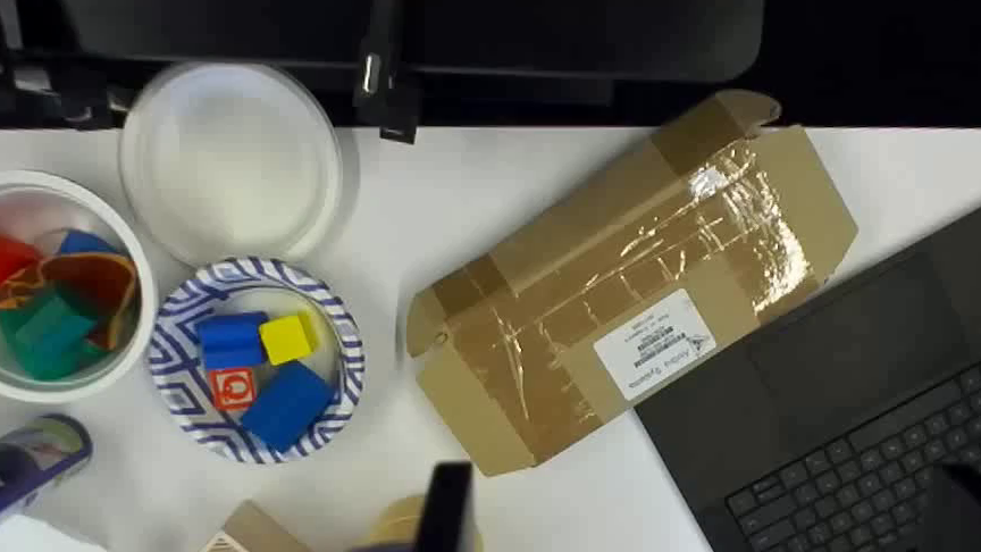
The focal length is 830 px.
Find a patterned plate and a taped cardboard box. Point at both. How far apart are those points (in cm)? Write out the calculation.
Patterned plate: at (176, 369), depth ≈ 58.5 cm
Taped cardboard box: at (625, 274), depth ≈ 55.8 cm
Difference in the image plane ≈ 31.8 cm
Depth difference = 58.5 - 55.8 = 2.7 cm
Total distance = √(difference in the image plane² + depth difference²) = √(31.8² + 2.7²) = 31.9 cm
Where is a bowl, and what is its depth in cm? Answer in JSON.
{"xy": [24, 191], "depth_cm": 54.2}
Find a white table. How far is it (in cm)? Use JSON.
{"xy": [488, 182], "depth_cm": 59.3}
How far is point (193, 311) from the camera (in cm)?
58.1
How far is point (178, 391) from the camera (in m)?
0.59
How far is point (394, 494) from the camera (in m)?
0.65
